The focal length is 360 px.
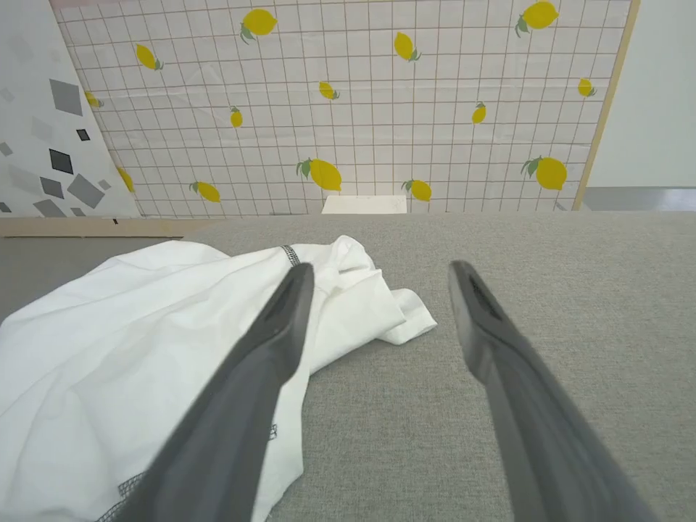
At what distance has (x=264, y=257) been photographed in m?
0.339

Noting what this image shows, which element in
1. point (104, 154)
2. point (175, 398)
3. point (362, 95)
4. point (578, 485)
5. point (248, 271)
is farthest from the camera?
point (104, 154)

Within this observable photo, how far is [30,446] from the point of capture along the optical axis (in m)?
0.201

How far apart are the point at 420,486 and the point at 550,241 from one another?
11.35 inches

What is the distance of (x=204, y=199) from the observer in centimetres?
104.9

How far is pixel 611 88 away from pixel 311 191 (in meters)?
0.770

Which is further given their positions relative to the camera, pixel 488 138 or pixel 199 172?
pixel 199 172

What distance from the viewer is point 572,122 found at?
2.629 ft

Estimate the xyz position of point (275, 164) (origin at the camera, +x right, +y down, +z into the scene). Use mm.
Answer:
(-193, -262, 956)

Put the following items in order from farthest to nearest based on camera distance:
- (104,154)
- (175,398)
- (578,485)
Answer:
(104,154)
(175,398)
(578,485)

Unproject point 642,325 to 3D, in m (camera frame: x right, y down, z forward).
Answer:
(0.233, 0.051, 0.264)

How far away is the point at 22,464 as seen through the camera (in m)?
0.197

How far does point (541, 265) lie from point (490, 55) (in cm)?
62.9

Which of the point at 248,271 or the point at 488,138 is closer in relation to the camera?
the point at 248,271

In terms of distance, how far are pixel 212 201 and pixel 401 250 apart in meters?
0.820

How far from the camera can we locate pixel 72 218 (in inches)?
44.92

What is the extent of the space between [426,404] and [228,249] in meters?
0.298

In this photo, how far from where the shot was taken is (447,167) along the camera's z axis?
908 mm

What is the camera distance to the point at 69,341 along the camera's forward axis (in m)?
0.254

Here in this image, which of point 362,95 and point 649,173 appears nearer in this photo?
point 362,95

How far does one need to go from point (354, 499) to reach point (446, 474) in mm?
53

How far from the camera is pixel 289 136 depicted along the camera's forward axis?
2.974ft

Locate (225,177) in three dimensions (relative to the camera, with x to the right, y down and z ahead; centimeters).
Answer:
(-33.8, -23.3, 99.7)
